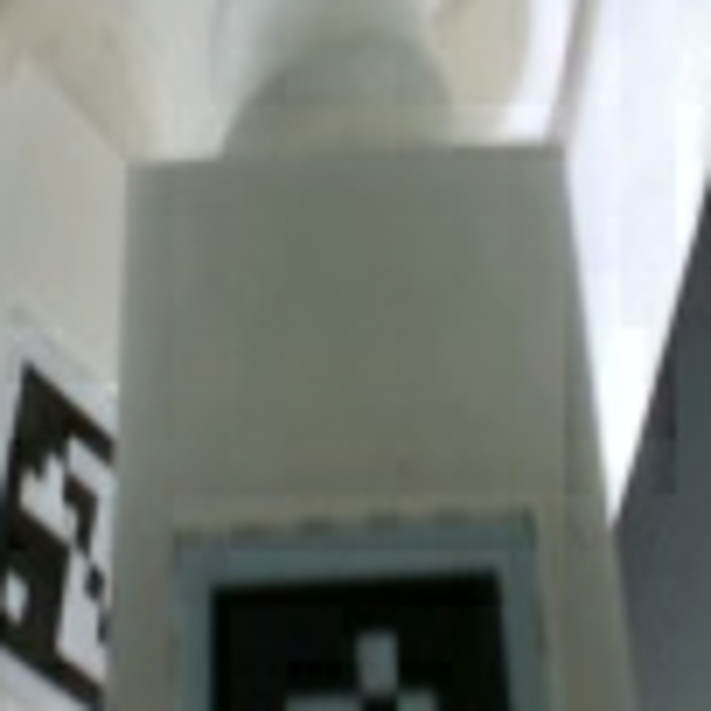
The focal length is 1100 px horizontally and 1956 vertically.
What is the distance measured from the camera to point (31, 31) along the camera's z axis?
153 mm

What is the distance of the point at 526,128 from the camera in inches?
5.86

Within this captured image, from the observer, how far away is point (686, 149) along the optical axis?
0.510 feet

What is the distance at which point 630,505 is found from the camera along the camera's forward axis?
24.1cm

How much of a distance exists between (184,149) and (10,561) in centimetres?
5.9

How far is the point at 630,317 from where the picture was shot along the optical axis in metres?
0.170

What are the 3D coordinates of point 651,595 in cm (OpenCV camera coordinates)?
(6.8, 3.1, 25.7)

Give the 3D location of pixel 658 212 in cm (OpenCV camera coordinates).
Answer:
(4.3, -1.2, 16.1)

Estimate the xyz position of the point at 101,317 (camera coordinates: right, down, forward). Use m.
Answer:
(-0.033, -0.003, 0.140)

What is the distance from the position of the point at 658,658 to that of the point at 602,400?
10.4cm

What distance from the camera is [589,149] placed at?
6.08 inches

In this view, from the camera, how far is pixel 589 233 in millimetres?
162

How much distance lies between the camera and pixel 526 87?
0.483 ft

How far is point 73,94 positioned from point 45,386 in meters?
0.028

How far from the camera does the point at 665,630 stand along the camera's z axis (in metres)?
0.264
